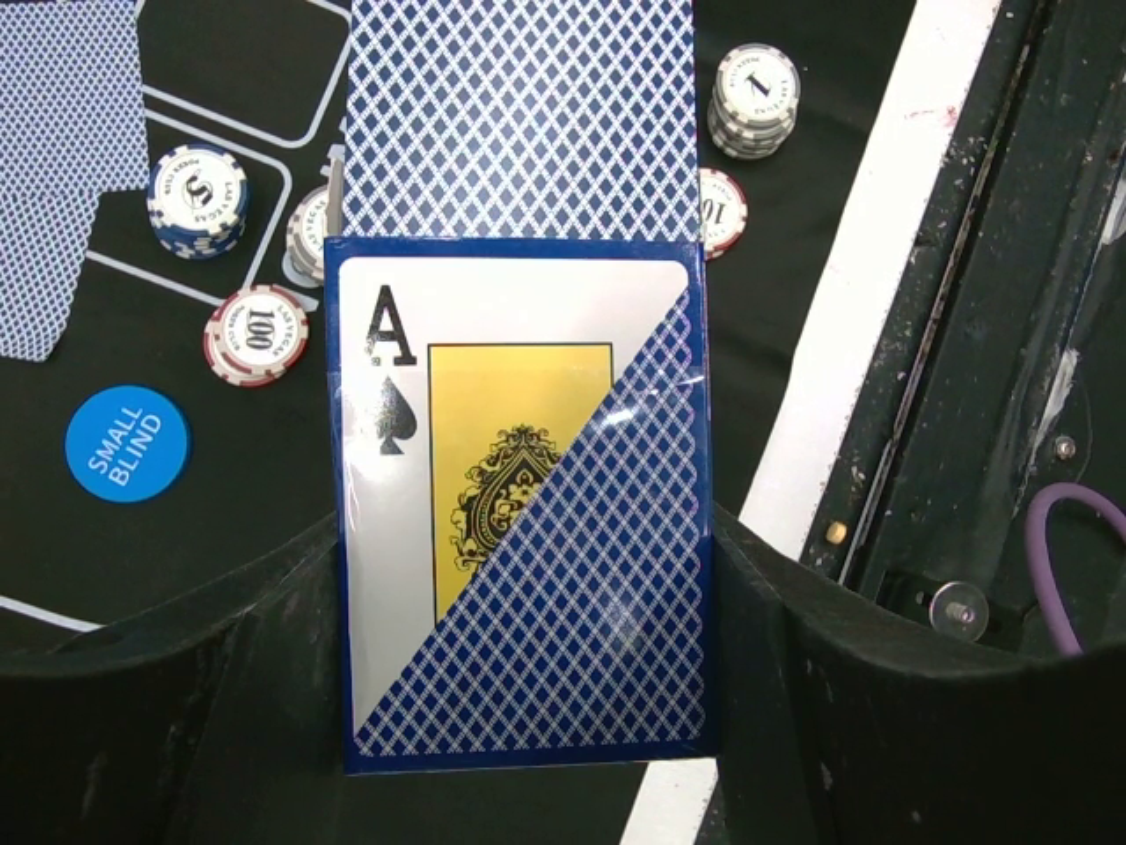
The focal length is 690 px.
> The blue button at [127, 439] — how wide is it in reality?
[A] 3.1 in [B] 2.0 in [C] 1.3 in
B
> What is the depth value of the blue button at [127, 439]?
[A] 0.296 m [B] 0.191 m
A
